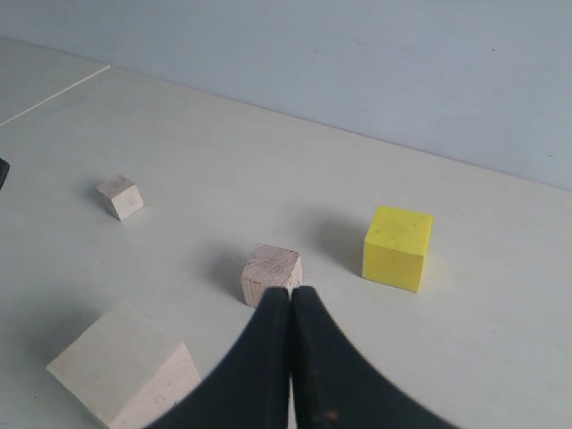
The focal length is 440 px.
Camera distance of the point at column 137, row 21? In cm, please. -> 85.5 centimetres
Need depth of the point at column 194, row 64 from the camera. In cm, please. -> 83.6 centimetres
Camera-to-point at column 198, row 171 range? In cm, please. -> 67.2 centimetres
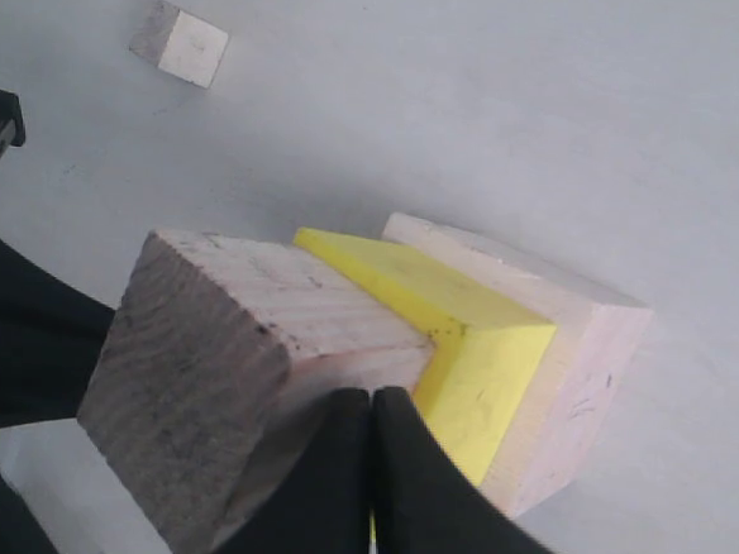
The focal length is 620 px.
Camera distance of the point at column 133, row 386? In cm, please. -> 13.4 centimetres
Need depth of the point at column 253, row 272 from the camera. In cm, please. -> 13.7 centimetres
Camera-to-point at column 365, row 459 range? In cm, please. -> 9.3 centimetres
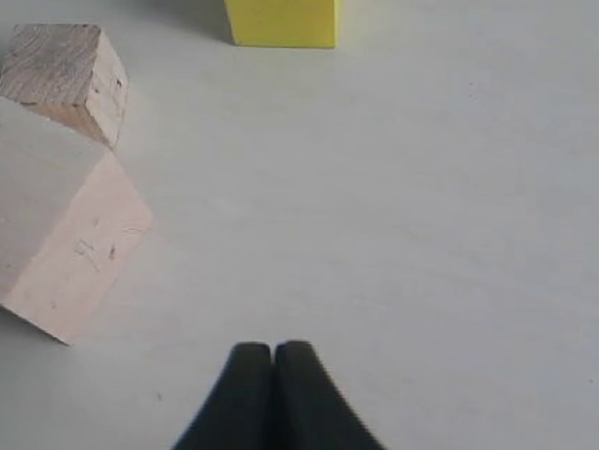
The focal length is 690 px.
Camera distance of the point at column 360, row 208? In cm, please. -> 36.6 centimetres
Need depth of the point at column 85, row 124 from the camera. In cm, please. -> 36.4 centimetres
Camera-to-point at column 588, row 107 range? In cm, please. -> 38.0 centimetres
